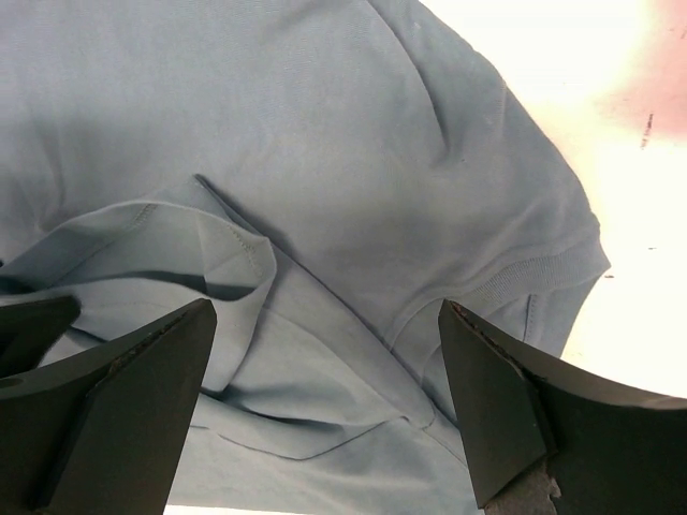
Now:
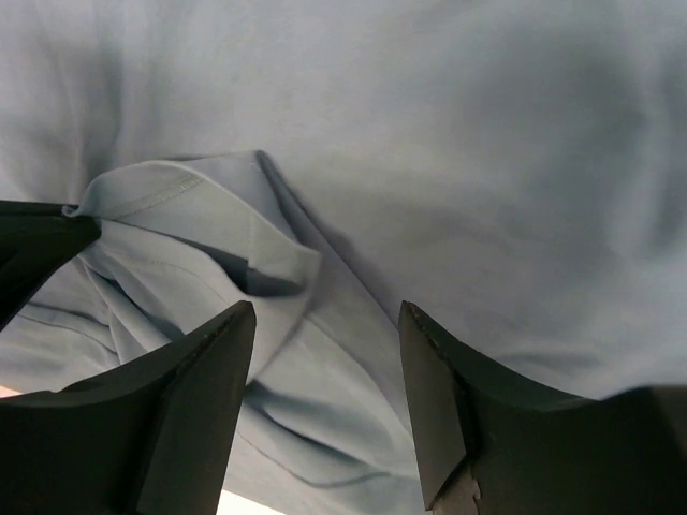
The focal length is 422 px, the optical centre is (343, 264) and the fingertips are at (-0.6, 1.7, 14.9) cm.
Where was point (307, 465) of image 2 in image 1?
[290, 443]
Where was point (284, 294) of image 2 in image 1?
[246, 294]
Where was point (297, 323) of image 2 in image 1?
[261, 316]
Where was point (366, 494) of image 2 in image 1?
[347, 456]
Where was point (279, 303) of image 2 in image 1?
[242, 301]
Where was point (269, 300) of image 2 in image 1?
[232, 302]
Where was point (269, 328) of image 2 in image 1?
[237, 330]
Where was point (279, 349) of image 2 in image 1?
[250, 347]
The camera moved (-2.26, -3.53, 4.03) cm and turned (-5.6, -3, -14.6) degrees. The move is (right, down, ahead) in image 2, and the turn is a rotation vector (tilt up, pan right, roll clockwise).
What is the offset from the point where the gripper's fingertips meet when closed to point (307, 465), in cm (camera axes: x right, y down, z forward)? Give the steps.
In image 1: (290, 443)
Lens distortion: small
Without the rotation = (290, 443) rotated by (5.6, 3, 14.6) degrees = (277, 380)
Shift in y = 380 - 465 = -85 px
Pixels from centre = 380 - 264 = 116 px
Depth = (focal length × move down - pixels from centre × move ahead) / shift = (422 × (-3.53) - 116 × 4.03) / (-85) = (-1489.66 - 467.48) / (-85) = -1957.14 / (-85) = 23.0 cm
Right of the camera = (x - centre x) × depth / focal length = (307 - 343) × 23.0 / 422 = -2.0 cm
Down from the camera = (y - centre y) × depth / focal length = (465 - 264) × 23.0 / 422 = 11.0 cm
Offset = (right, down, depth) - fingertips = (-2.0, 11.0, 23.0) - (-0.6, 1.7, 14.9) = (-1.4, 9.3, 8.1) cm
Between the fingers? no
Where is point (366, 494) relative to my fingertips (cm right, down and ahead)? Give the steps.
In image 1: (347, 456)
Lens distortion: small
Without the rotation = (347, 456) rotated by (5.6, 3, 14.6) degrees = (327, 406)
Shift in y = 406 - 494 = -88 px
Pixels from centre = 406 - 264 = 142 px
Depth = (focal length × move down - pixels from centre × move ahead) / shift = (422 × (-3.53) - 142 × 4.03) / (-88) = (-1489.66 - 572.26) / (-88) = -2061.92 / (-88) = 23.4 cm
Right of the camera = (x - centre x) × depth / focal length = (366 - 343) × 23.4 / 422 = 1.3 cm
Down from the camera = (y - centre y) × depth / focal length = (494 - 264) × 23.4 / 422 = 12.8 cm
Offset = (right, down, depth) - fingertips = (1.3, 12.8, 23.4) - (-0.6, 1.7, 14.9) = (1.9, 11.1, 8.5) cm
Between the fingers? no
